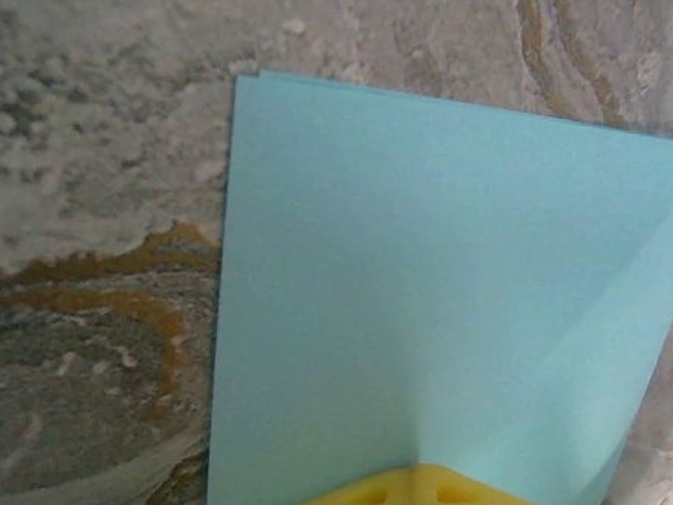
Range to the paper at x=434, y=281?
7.6 centimeters
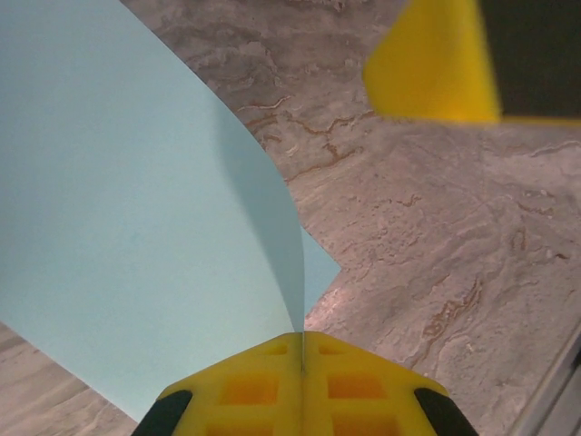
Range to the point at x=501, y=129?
22.5 centimeters
